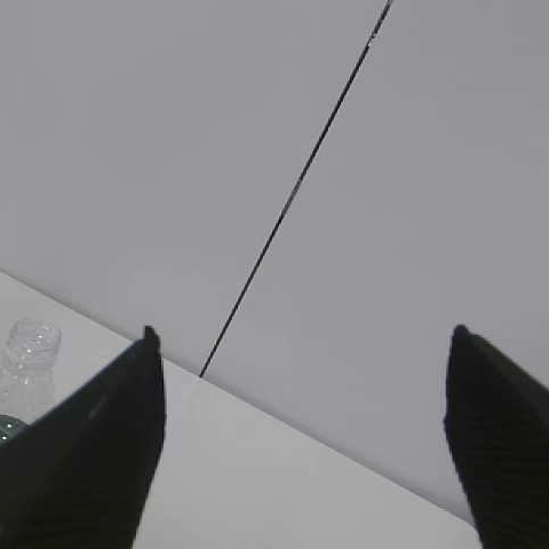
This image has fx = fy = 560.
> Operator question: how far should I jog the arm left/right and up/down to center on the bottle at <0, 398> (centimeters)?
Move the gripper 19.0 cm to the left and 15.8 cm down.
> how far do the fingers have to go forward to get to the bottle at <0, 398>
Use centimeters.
The bottle at <0, 398> is 19.3 cm ahead.
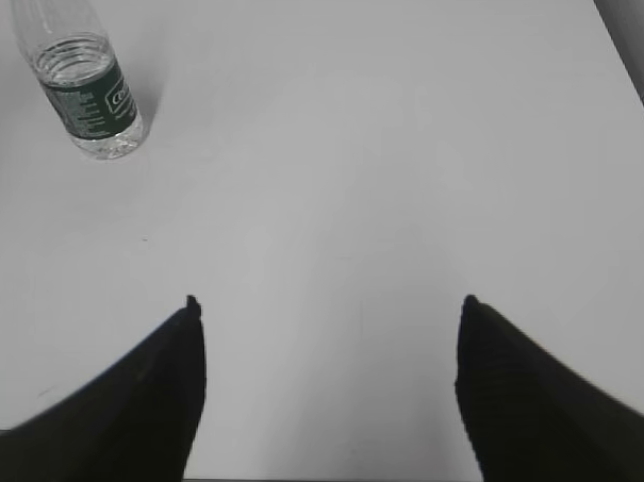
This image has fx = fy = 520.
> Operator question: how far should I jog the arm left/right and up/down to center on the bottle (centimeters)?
Move the gripper 17.2 cm to the left and 1.1 cm up.
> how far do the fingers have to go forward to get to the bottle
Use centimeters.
The bottle is 29.9 cm ahead.
